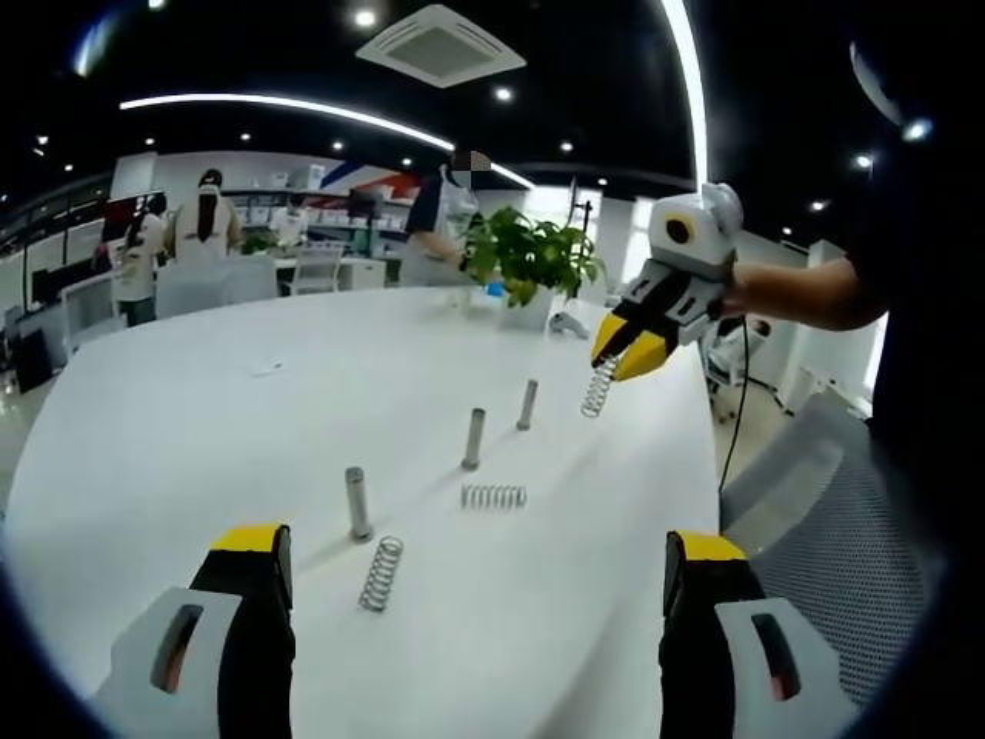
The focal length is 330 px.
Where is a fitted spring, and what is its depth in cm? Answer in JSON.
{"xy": [596, 393], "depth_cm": 23.9}
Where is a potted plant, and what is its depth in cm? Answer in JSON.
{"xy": [542, 257], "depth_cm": 79.2}
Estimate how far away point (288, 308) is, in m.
0.780
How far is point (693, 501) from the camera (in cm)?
26.7
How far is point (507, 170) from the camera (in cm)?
474.0
